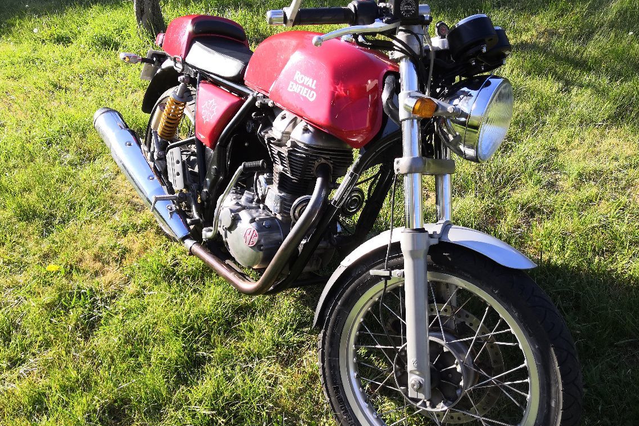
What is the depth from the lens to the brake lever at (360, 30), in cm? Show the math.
Edge pixels: (312, 41), (397, 22)
True size across the view: about 16.8 cm
Apparent size = sqrt((397 - 312)^2 + (41 - 22)^2) = 87 px
Focal length: about 560 px
Distance from the camera = focal length * true size / apparent size = 560 * 16.8 / 87 = 108.1 cm
